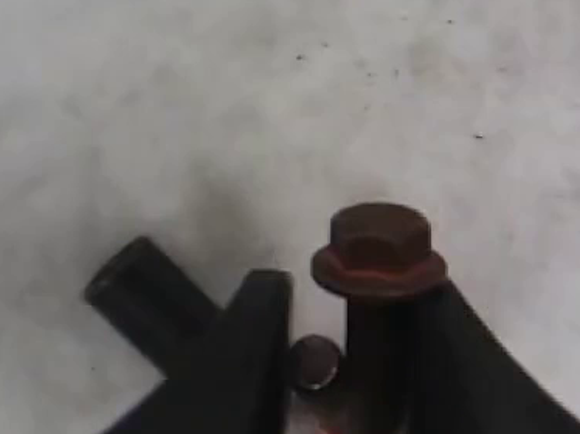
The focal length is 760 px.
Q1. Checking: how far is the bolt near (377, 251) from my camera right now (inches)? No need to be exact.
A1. 4

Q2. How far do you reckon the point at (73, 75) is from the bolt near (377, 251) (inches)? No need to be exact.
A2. 4

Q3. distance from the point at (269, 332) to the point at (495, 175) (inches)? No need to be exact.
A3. 5

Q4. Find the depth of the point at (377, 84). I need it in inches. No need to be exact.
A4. 8

